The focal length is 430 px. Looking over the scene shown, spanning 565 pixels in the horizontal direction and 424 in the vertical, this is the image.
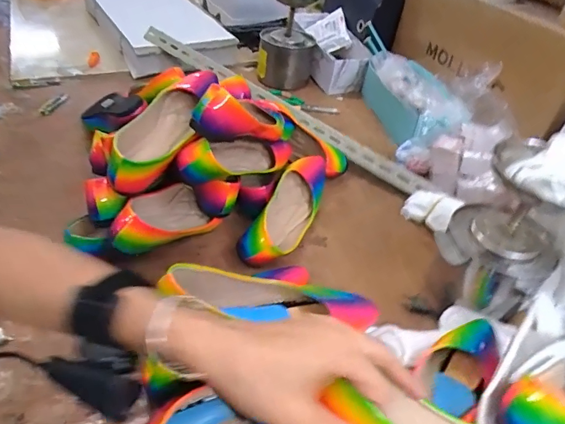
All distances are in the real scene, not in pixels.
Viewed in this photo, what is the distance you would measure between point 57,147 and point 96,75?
0.354 m

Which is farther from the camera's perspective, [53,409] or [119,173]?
[119,173]

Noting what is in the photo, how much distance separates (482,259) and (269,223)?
0.292 meters

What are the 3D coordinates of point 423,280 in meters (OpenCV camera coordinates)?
(0.202, 0.099, 0.620)

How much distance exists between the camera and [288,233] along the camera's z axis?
0.677 metres

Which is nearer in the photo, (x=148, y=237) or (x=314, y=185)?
(x=148, y=237)

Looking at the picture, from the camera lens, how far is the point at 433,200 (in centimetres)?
71.5

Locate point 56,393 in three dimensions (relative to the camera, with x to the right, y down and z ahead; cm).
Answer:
(-24.8, 19.9, 47.2)

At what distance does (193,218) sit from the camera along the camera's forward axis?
67.7 centimetres

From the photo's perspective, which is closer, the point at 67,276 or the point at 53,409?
the point at 67,276

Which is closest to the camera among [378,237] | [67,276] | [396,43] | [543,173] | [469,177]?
[67,276]

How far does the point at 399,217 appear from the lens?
73.5cm

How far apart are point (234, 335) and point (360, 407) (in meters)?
0.091

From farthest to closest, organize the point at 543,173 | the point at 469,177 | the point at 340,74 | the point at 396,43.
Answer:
the point at 396,43
the point at 340,74
the point at 469,177
the point at 543,173

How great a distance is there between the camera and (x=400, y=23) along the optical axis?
3.708 ft

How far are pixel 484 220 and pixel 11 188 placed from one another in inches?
30.53

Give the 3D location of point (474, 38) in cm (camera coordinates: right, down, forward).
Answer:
(49.1, -44.2, 110.4)

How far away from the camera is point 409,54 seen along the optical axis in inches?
47.32

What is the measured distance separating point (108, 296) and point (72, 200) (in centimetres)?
55.6

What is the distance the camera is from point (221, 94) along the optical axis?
563mm

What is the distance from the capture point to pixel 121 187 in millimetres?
558

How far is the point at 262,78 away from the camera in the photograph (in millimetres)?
1139

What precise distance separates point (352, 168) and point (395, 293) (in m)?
0.295
